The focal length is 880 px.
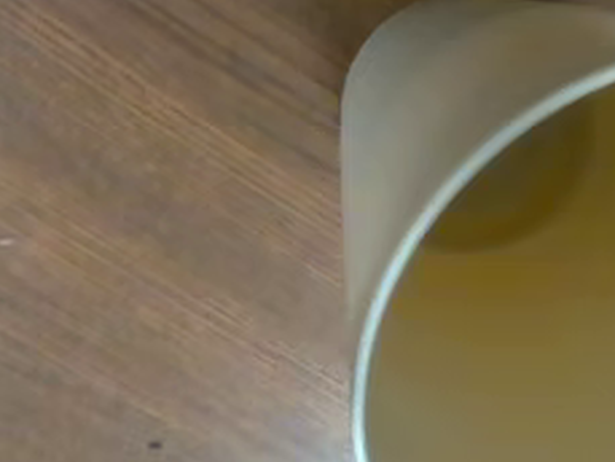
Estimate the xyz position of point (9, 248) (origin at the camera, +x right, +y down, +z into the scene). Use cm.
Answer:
(-9.1, 0.6, 27.6)

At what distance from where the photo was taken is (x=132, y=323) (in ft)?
0.94

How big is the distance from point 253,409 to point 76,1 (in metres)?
0.14

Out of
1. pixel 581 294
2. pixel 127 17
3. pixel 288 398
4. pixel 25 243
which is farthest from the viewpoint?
pixel 288 398

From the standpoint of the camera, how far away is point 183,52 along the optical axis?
10.11 inches

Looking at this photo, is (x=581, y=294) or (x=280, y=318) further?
(x=280, y=318)

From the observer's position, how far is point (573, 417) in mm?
172

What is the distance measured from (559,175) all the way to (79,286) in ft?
0.50

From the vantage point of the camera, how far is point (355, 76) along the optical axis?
24.0 cm

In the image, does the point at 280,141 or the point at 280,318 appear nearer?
the point at 280,141

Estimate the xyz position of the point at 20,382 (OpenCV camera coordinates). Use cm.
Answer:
(-9.3, 5.0, 29.2)

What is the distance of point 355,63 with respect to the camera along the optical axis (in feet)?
0.82

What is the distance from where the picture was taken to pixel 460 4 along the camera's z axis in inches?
9.17

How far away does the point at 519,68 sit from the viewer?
11.4cm

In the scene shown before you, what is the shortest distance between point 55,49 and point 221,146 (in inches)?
2.11

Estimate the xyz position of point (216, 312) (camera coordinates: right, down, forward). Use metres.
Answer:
(-0.029, 0.027, 0.285)

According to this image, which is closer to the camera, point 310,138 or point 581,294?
point 581,294

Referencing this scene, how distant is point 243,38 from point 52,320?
0.357 ft

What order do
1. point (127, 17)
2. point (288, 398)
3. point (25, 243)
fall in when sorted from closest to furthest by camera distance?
1. point (127, 17)
2. point (25, 243)
3. point (288, 398)

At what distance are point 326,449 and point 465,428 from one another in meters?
0.15

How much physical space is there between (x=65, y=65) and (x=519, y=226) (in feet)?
0.46

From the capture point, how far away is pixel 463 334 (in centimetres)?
20.5

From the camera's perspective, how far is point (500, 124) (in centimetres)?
9.6
